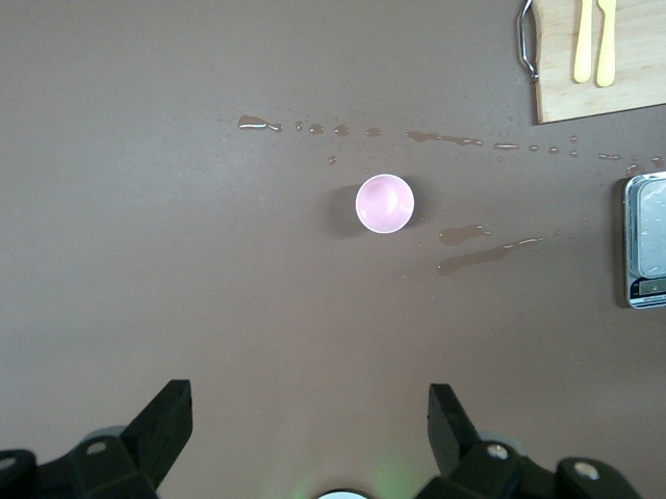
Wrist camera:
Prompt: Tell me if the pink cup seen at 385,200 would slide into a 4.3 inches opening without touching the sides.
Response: Yes

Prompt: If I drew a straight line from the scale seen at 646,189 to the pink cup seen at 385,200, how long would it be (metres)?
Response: 0.366 metres

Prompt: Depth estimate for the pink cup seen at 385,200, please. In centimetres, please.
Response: 59.4 centimetres

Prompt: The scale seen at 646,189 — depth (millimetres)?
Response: 563 millimetres

